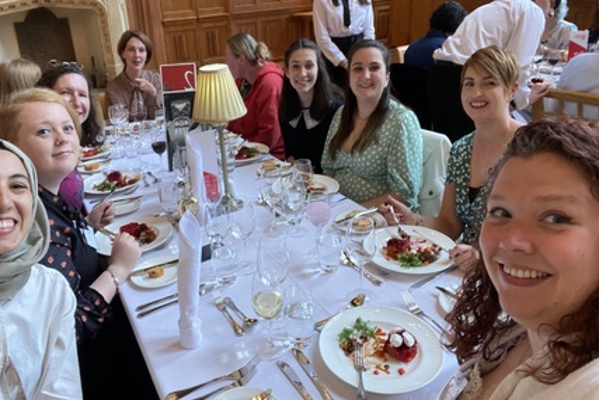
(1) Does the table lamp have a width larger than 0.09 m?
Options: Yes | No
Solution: Yes
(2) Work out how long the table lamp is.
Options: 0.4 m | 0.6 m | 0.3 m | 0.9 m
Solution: 0.4 m
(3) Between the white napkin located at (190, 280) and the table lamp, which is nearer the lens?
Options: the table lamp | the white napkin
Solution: the white napkin
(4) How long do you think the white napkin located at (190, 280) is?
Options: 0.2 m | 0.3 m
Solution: 0.3 m
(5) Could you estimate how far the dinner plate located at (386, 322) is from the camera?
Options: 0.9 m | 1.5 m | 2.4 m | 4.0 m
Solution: 1.5 m
